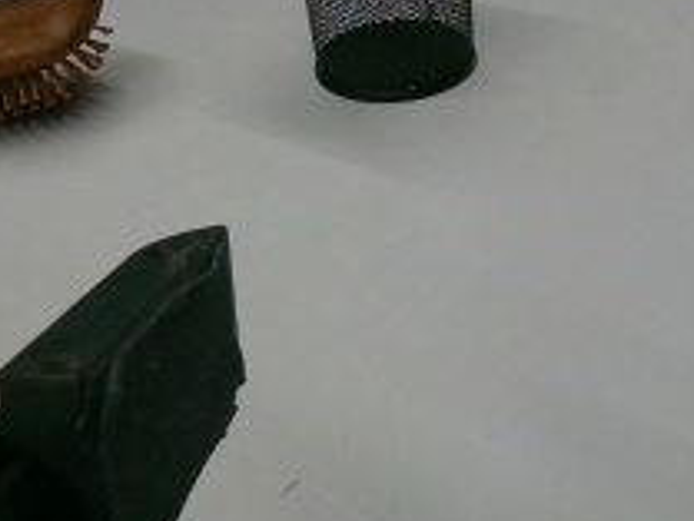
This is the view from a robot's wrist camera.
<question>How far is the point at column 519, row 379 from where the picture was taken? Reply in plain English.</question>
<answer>Roughly 209 millimeters from the viewpoint.</answer>
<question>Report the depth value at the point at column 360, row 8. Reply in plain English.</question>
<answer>Its depth is about 314 millimeters.</answer>
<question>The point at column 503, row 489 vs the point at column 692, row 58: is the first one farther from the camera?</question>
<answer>No</answer>
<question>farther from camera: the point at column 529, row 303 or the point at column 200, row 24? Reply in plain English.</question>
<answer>The point at column 200, row 24, by depth.</answer>
